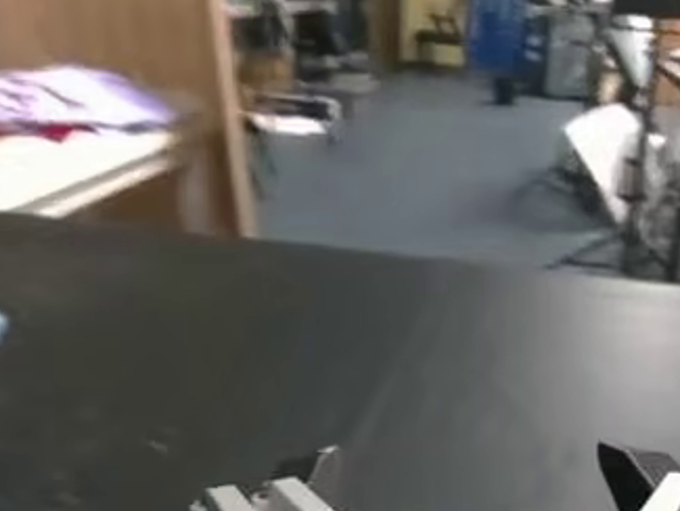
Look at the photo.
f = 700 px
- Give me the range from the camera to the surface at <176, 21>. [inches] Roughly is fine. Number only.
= 60
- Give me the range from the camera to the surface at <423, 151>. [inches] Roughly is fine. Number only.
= 168
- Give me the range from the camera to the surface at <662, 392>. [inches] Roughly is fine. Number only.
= 16
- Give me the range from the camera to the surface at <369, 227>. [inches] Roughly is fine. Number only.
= 121
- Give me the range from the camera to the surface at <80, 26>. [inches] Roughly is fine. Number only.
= 60
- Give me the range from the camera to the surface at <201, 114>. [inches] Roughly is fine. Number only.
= 50
